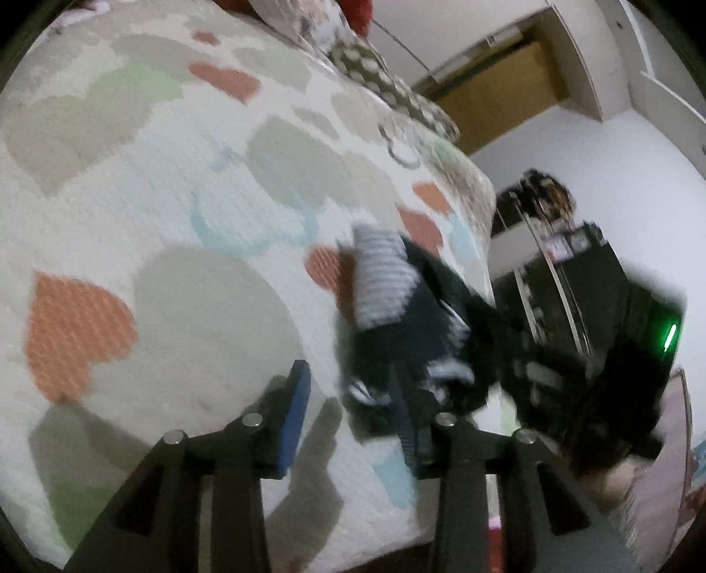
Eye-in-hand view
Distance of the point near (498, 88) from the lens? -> approx. 177.1 centimetres
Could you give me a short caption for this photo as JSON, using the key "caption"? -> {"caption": "A gripper over a heart-print bedspread with a bundle of dark and grey cloth"}
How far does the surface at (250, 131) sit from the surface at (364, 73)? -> approx. 49.9 centimetres
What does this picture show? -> It shows a black gripper above a heart-patterned bed cover, with a crumpled dark and grey piece of fabric lying on it.
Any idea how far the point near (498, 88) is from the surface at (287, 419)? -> approx. 307.0 centimetres
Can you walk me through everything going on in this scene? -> A black two-fingered gripper reaches over a pale bed cover patterned with hearts in red, grey, green and blue. A bunched-up piece of dark and light grey fabric lies on the bed, and another dark device with a glowing green light is blurred at the right. Pillows, a dark shelf or cabinet with things on top, and white walls are visible in the background.
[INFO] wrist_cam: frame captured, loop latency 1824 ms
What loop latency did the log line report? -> The log line reported a loop latency of 1824 ms.
